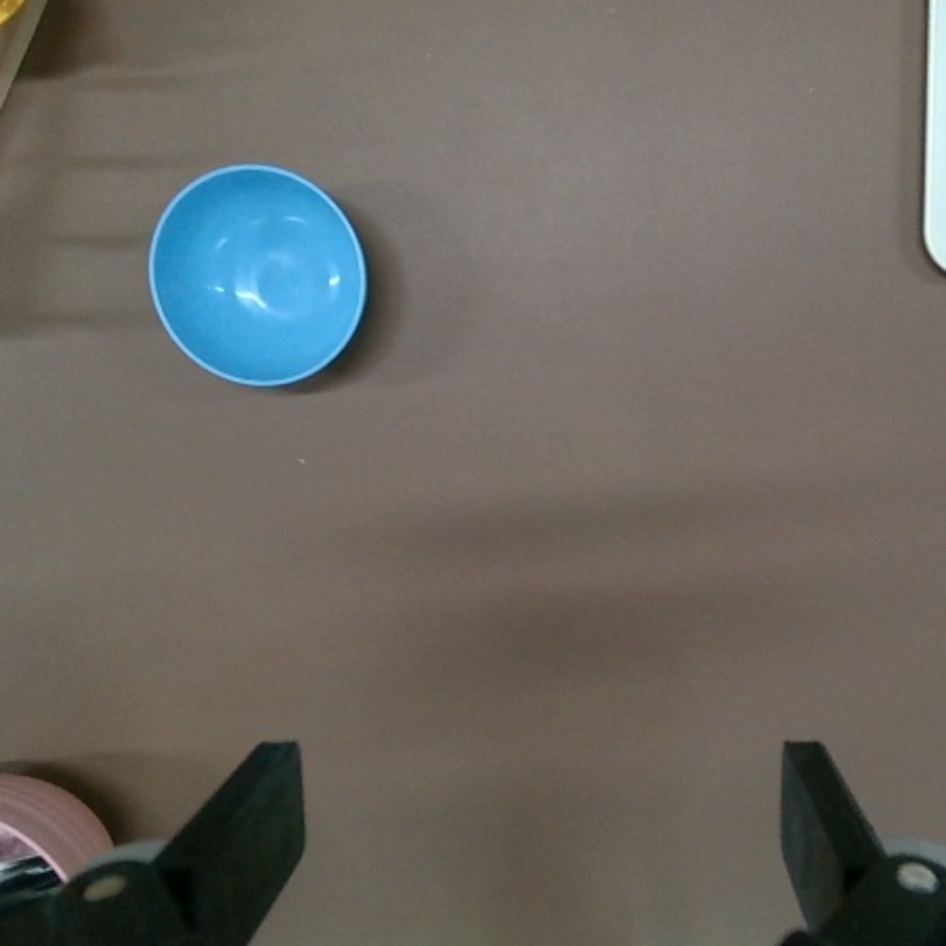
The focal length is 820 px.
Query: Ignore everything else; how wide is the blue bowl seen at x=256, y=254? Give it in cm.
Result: ~13.2 centimeters
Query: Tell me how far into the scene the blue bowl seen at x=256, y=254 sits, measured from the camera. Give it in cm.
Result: ~53.7 centimeters
